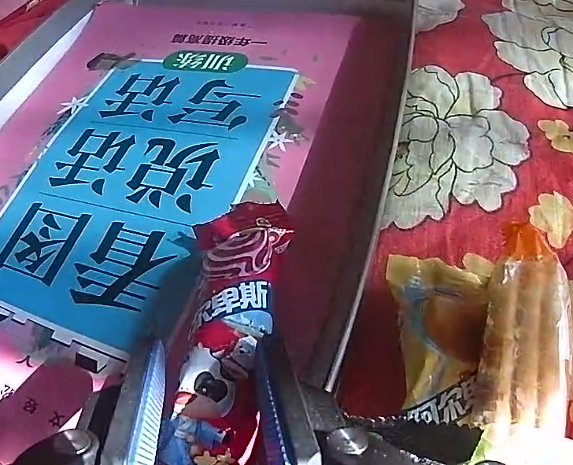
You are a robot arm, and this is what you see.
When the surface at x=163, y=17 and the surface at x=309, y=245 are compared by camera distance, the farther is the surface at x=163, y=17.
As far as I can tell, the surface at x=474, y=433 is ten centimetres from the camera.
The camera sees the surface at x=560, y=98 at a depth of twenty-one centimetres.
